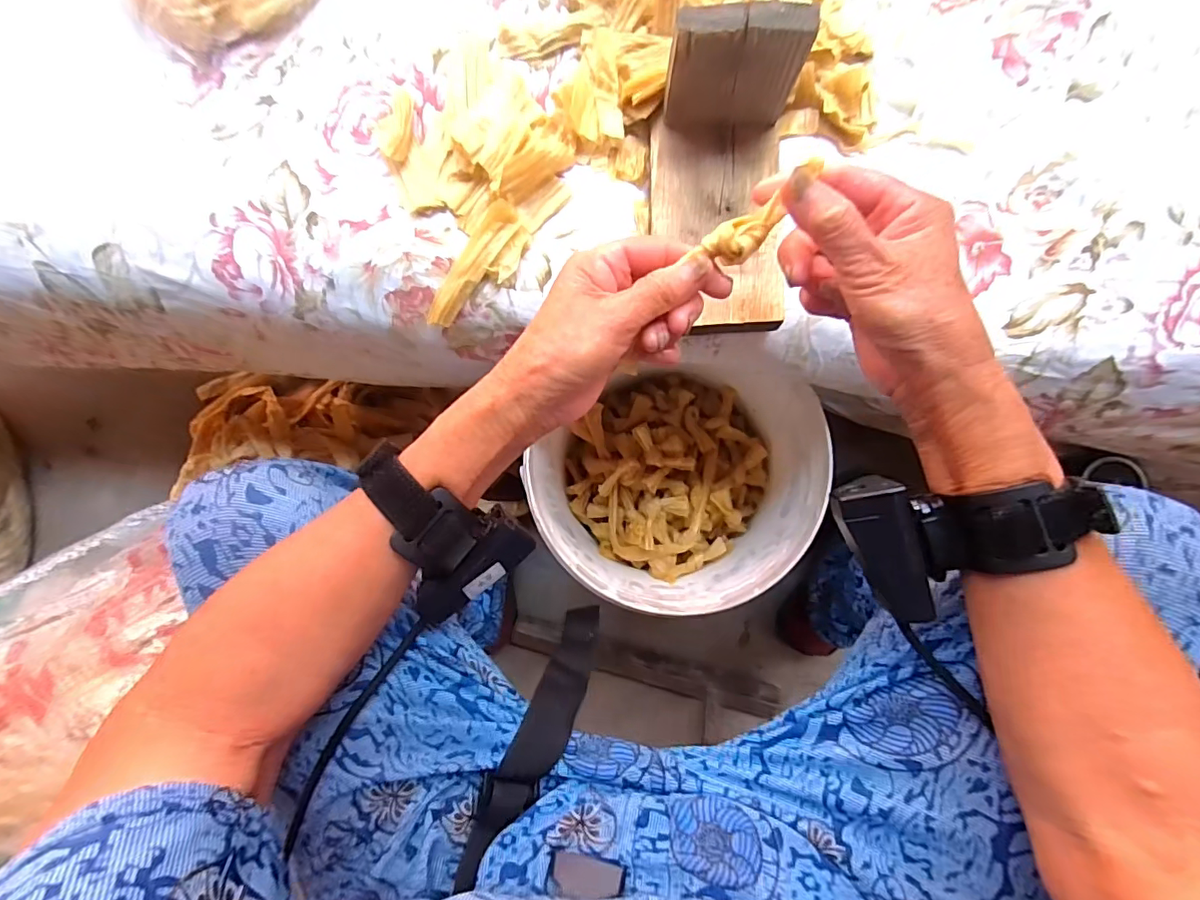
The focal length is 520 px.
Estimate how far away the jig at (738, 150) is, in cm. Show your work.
Edges: (744, 2), (705, 330)
True size ≈ 20.0 cm
Size in pixels = sqrt((744 - 705)^2 + (330 - 2)^2) = 330 px
Depth = focal length * true size / size in pixels = 520 * 20.0 / 330 = 31.5 cm
